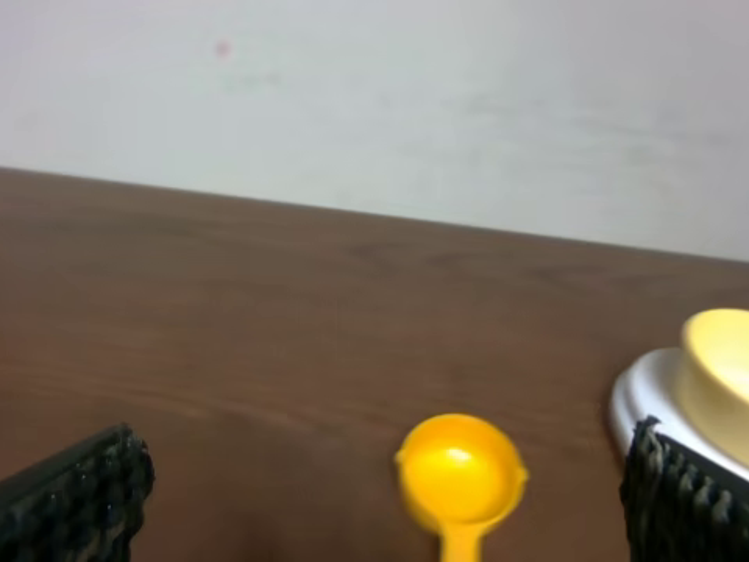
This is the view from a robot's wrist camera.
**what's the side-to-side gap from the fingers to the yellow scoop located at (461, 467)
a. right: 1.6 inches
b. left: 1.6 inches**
a

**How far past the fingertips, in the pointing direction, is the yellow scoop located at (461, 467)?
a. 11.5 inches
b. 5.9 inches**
b

